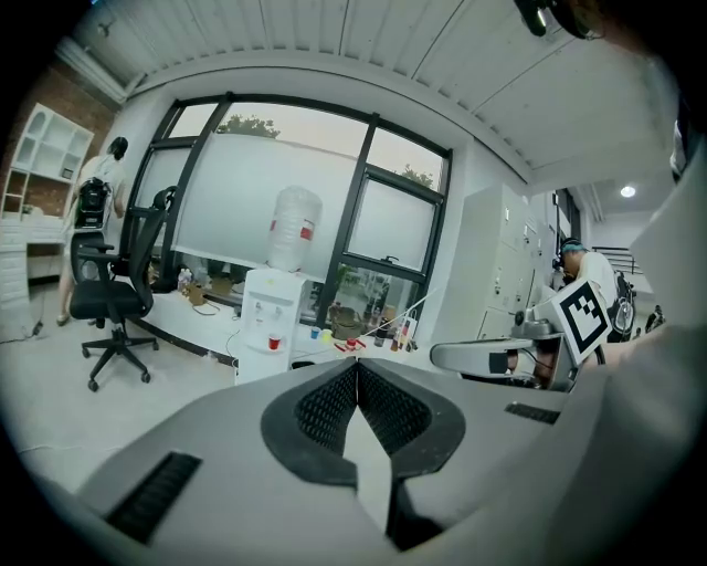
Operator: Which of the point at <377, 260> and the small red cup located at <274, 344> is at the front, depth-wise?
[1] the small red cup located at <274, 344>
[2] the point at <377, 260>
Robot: [1] the small red cup located at <274, 344>
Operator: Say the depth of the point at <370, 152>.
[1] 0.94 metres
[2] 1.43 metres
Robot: [2] 1.43 metres
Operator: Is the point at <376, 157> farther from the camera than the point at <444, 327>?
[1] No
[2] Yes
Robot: [2] Yes
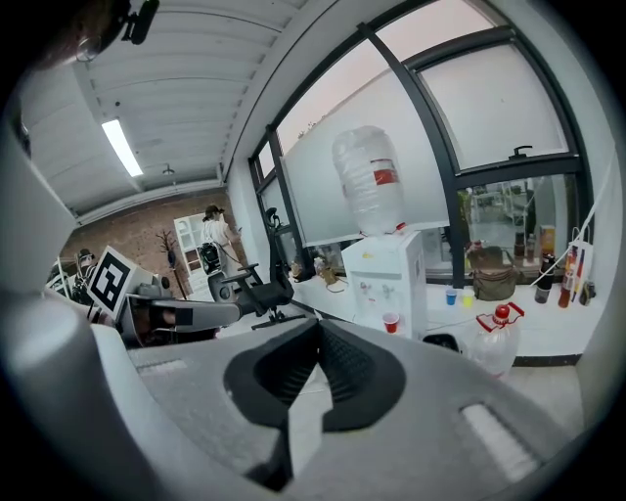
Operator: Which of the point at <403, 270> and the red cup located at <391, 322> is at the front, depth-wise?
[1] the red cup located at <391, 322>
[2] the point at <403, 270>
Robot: [2] the point at <403, 270>
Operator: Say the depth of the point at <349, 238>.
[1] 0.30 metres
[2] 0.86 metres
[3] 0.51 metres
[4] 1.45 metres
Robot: [4] 1.45 metres
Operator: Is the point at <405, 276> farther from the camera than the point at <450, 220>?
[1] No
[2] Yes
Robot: [1] No
